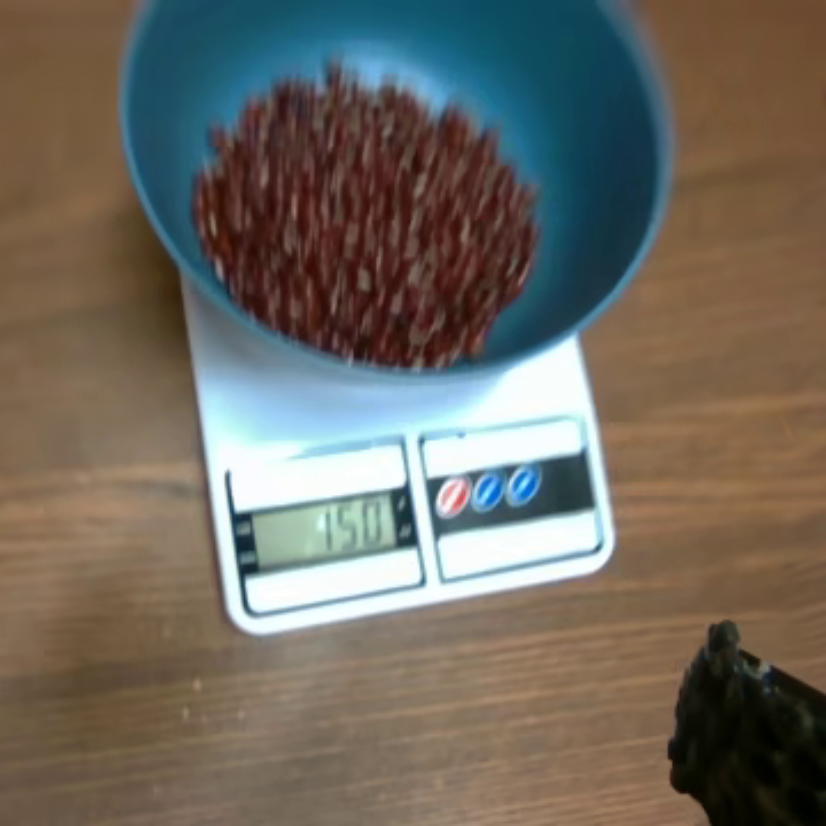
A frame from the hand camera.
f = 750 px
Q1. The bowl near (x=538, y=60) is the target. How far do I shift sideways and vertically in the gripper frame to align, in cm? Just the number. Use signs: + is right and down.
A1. [7, -7]

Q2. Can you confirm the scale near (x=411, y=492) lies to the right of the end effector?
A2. Yes.

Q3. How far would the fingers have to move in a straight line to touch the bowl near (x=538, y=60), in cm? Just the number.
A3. 25

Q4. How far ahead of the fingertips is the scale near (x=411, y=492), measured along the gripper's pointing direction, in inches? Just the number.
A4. 7

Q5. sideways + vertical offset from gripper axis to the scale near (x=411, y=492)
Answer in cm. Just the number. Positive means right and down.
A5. [3, 8]

